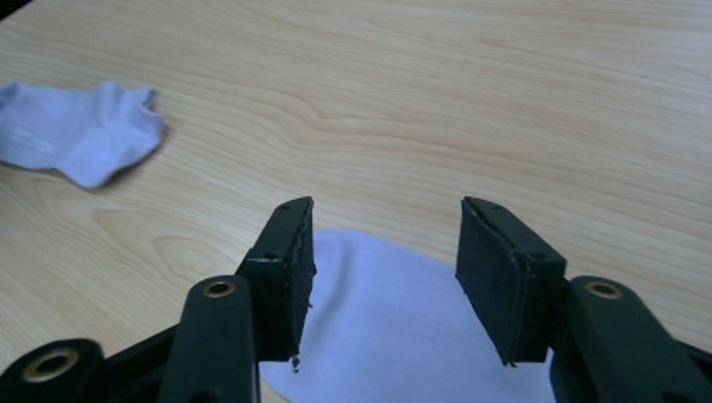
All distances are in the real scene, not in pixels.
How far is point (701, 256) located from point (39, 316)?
0.322 m

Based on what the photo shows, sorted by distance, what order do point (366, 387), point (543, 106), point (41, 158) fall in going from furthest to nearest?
point (41, 158)
point (543, 106)
point (366, 387)

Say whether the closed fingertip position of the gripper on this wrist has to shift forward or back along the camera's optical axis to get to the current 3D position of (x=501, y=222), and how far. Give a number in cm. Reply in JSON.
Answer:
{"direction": "back", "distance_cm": 2.7}

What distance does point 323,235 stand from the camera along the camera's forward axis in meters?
0.188

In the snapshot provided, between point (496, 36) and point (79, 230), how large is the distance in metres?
0.304

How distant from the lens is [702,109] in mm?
195

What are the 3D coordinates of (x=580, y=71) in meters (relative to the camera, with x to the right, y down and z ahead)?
(0.140, -0.081, 0.226)

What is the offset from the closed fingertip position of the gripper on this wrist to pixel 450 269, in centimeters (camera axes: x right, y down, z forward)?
(3.5, 2.5, 5.7)

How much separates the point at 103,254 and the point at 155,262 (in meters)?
0.037

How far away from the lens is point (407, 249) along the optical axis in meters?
0.179

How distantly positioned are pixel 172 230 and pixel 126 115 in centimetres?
11.8

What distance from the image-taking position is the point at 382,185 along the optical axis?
0.204 m

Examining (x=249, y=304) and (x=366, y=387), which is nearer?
(x=249, y=304)

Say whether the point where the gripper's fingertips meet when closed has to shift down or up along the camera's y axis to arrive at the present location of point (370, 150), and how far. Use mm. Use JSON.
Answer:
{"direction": "up", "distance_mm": 37}

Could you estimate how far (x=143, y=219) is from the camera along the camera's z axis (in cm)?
21.9

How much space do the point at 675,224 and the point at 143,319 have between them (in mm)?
258

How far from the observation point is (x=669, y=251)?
0.159m

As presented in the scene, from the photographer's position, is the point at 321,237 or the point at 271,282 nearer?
the point at 271,282

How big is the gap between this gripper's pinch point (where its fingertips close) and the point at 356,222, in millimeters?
82

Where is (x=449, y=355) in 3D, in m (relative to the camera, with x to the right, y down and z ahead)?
(0.038, 0.063, 0.148)

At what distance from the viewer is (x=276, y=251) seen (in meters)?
0.075

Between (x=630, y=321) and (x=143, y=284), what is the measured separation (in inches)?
8.27

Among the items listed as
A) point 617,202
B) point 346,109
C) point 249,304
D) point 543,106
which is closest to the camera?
point 249,304

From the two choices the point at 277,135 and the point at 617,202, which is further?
the point at 277,135

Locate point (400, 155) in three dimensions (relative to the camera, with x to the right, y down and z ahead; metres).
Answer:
(0.026, -0.027, 0.213)

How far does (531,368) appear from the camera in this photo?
141 mm

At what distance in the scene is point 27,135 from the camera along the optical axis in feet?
0.904
